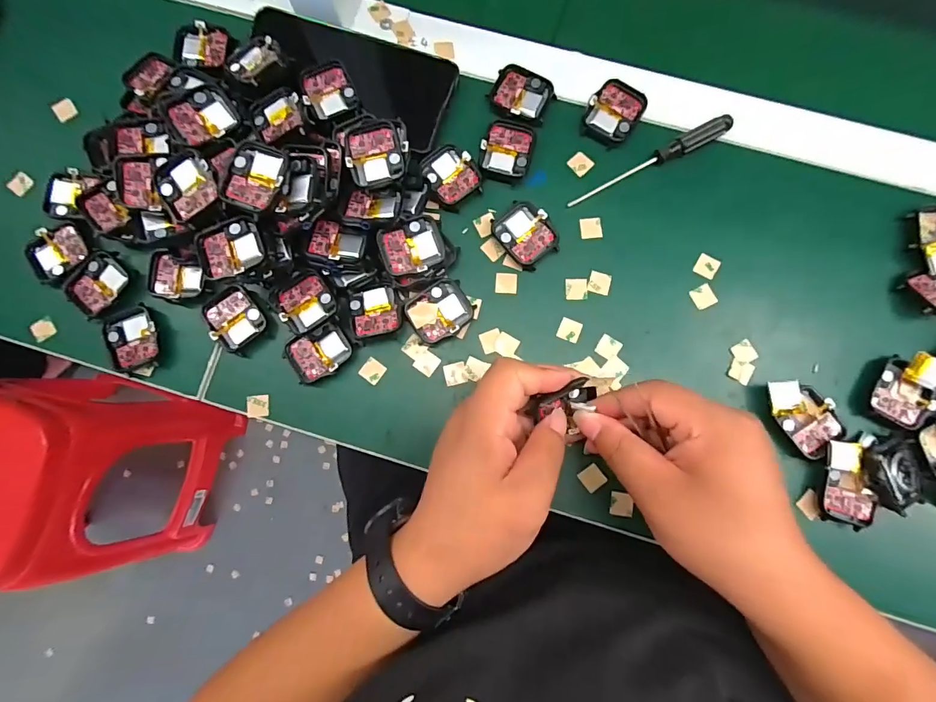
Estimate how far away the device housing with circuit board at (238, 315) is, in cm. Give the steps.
Edge pixels: (213, 297), (251, 342)
Physical span ≈ 4.2 cm
Span in pixels = √((251 - 213)² + (342 - 297)²) = 59 px
Focal length ≈ 440 px
Distance from the camera = focal length · physical span / span in pixels = 440 · 4.2 / 59 = 31.3 cm
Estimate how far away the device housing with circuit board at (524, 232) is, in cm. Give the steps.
Edge pixels: (516, 202), (557, 251)
Physical span ≈ 4.6 cm
Span in pixels = √((557 - 516)² + (251 - 202)²) = 64 px
Distance from the camera = focal length · physical span / span in pixels = 440 · 4.6 / 64 = 31.6 cm
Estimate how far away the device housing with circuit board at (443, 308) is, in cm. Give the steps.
Edge pixels: (414, 331), (464, 294)
Physical span ≈ 4.5 cm
Span in pixels = √((464 - 414)² + (331 - 294)²) = 62 px
Distance from the camera = focal length · physical span / span in pixels = 440 · 4.5 / 62 = 31.9 cm
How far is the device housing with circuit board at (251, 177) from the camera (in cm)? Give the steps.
Edge pixels: (268, 145), (243, 210)
Physical span ≈ 4.4 cm
Span in pixels = √((268 - 243)² + (210 - 145)²) = 70 px
Distance from the camera = focal length · physical span / span in pixels = 440 · 4.4 / 70 = 27.7 cm
